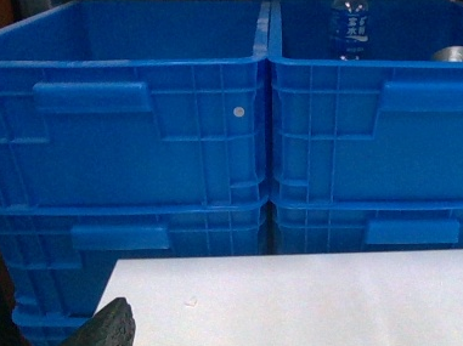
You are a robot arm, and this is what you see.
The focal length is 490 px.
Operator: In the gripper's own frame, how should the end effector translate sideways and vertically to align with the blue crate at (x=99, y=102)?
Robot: The alignment correction needed for the blue crate at (x=99, y=102) in gripper coordinates is 18.5 cm to the left and 7.2 cm down.
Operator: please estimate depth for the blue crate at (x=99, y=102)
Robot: Its depth is about 44.0 cm.
